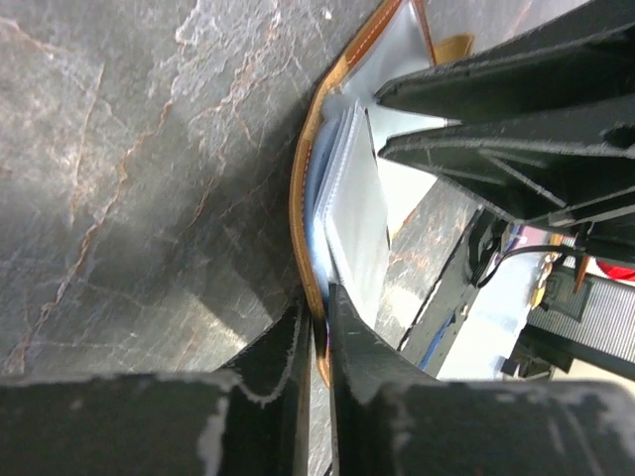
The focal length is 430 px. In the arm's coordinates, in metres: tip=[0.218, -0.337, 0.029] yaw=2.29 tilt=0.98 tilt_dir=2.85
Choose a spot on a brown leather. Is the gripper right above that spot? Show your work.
Brown leather: pixel (453, 47)
Spot straight below the gripper: (271, 273)
Gap right in the picture ≈ 0.141 m
Gap up in the picture ≈ 0.077 m
Picture right, in the arm's axes = (cos(yaw), sin(yaw)) = (cos(2.29), sin(2.29)) = (-0.659, 0.752)
Picture up, in the arm's axes = (-sin(yaw), cos(yaw)) = (-0.752, -0.659)
Move = gap right · picture right + gap up · picture up = 0.141 · (-0.659, 0.752) + 0.077 · (-0.752, -0.659) = (-0.151, 0.055) m
New position = tip + move = (0.218, -0.337) + (-0.151, 0.055) = (0.067, -0.282) m
Length of the move = √((-0.151)² + 0.055²) = 0.161 m
Lined up (within 0.02 m)? 0.161 ≥ 0.02, so no
